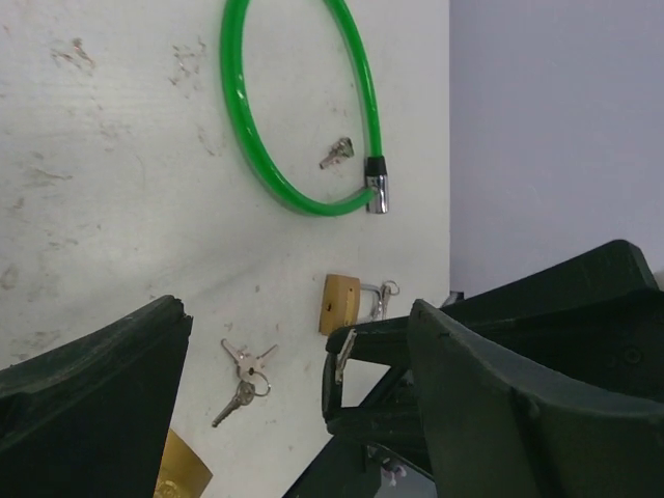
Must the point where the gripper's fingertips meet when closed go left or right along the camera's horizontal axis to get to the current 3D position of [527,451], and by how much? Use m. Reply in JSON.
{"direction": "right", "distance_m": 0.041}

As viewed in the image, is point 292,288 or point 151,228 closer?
point 151,228

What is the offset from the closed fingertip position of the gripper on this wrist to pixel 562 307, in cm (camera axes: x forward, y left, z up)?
(2.3, -9.9, -0.3)

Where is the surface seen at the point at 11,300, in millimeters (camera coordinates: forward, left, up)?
(187, 140, -22)

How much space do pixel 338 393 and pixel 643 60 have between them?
67.1 cm

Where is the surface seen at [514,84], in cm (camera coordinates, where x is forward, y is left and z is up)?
(69.0, -27.3, 24.8)

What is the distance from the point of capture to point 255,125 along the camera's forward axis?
31.4cm

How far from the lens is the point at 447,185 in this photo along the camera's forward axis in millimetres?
715

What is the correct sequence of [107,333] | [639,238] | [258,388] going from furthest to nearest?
[639,238] > [258,388] > [107,333]

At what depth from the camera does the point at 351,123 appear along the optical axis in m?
0.433

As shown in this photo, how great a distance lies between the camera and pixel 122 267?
0.764ft

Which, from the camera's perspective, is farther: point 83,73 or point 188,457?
point 188,457

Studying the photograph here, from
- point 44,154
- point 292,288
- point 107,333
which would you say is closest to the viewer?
point 107,333

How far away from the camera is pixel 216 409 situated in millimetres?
304

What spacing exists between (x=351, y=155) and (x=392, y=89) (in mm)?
127

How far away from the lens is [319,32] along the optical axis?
0.373m

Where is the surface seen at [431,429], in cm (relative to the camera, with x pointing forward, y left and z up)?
(11.9, -2.6, -4.7)

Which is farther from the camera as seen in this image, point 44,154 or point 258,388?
point 258,388

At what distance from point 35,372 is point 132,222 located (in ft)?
0.552

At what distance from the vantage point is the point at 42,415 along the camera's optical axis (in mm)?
68

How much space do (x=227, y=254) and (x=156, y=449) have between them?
0.632 ft

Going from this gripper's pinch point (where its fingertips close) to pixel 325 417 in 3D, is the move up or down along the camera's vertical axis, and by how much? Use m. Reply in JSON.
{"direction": "down", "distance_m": 0.046}

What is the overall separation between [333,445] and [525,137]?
0.534m

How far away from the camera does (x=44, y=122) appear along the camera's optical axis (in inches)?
7.56

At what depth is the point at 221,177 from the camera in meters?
0.291

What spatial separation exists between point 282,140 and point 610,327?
249mm

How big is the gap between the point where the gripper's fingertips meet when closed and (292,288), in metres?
0.224
